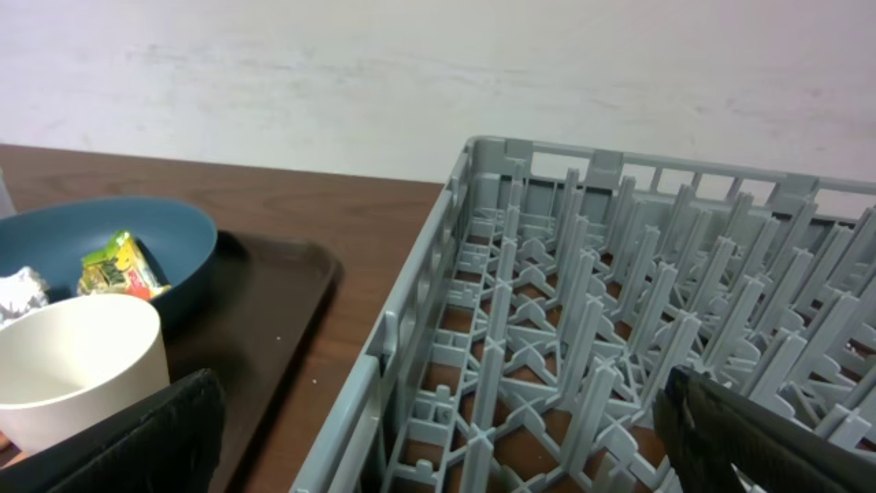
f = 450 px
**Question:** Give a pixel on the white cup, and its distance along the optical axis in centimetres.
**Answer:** (75, 370), 23.7 cm

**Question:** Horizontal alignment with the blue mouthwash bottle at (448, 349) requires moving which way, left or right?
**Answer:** Not in frame.

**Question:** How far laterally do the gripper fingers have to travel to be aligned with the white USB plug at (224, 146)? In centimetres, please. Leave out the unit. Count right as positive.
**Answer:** Not in this picture.

